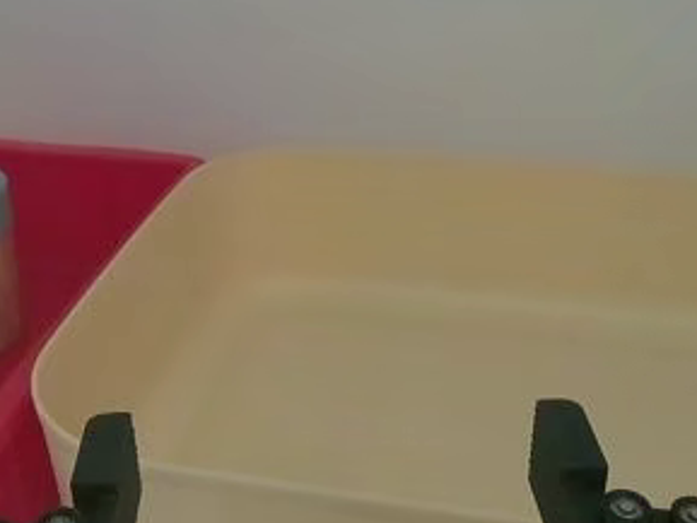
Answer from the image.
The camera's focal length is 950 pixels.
- nearer to lens (point (285, 382) / point (305, 68)): point (285, 382)
- nearer to lens (point (483, 406) / point (577, 8)): point (483, 406)
- point (469, 230) distance from lens: 453 mm
- measured distance point (285, 382) to point (223, 379): 27 mm
